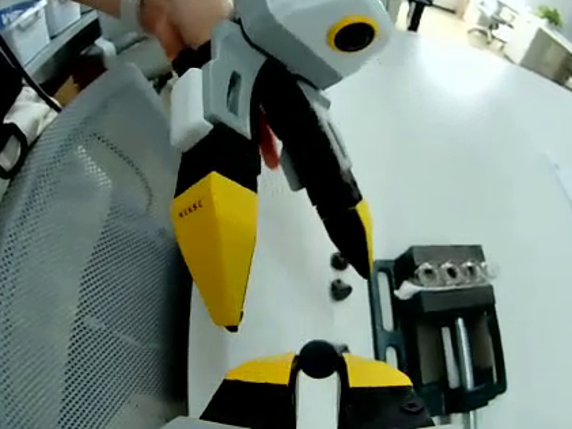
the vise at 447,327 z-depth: 0.204 m
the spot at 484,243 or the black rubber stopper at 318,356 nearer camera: the black rubber stopper at 318,356
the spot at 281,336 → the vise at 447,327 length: 0.142 m
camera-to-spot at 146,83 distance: 0.243 m
